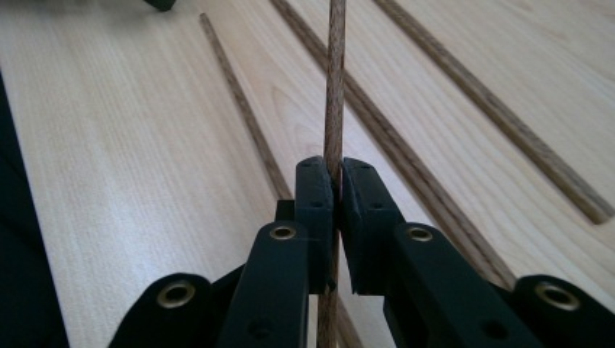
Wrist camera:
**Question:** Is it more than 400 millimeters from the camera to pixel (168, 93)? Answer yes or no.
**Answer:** No.

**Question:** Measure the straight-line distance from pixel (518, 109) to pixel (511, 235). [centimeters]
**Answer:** I'd say 9 centimeters.

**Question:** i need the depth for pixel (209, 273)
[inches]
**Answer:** It's about 6 inches away.

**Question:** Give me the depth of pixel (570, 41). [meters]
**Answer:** 0.24 meters from the camera.

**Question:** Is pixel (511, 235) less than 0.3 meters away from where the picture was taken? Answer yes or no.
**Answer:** Yes.

